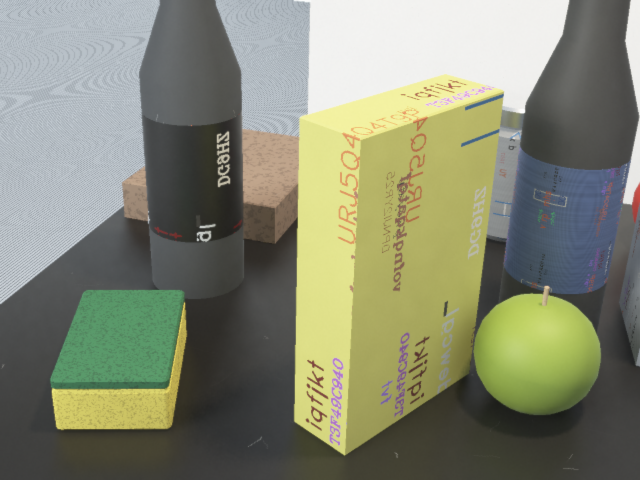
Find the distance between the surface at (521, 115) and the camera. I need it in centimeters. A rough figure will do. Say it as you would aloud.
Sixty centimetres
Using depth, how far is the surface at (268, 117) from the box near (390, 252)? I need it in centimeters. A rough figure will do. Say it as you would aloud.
Three hundred one centimetres
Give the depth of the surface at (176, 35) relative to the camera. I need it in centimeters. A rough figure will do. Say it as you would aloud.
Fifty centimetres
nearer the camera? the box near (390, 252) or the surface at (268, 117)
The box near (390, 252)
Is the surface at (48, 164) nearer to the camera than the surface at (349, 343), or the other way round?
The surface at (349, 343)
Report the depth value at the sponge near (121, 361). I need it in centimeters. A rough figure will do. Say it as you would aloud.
Forty-four centimetres
